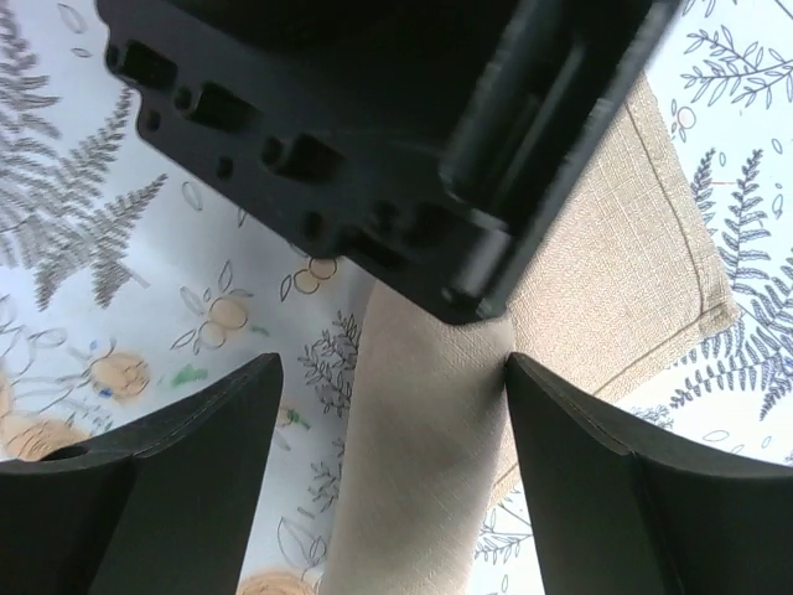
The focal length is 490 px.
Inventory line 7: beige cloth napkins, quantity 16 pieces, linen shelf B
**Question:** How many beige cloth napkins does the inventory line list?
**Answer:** 16 pieces

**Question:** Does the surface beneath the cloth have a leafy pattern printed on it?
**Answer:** Yes, it is printed with ferns and leaves.

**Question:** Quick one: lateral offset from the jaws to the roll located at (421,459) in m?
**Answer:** 0.009m to the right

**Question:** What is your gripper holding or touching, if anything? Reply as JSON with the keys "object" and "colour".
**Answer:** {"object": "rolled or folded cloth", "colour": "beige"}

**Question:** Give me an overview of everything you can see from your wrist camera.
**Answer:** Two dark gripper fingers reach in from the bottom, on either side of a rolled or folded beige cloth. Another piece of beige fabric with a stitched edge lies flat beside it, on a white surface printed with ferns, leaves and round orange-brown shapes. A black object with small raised bumps along it fills much of the top of the view.

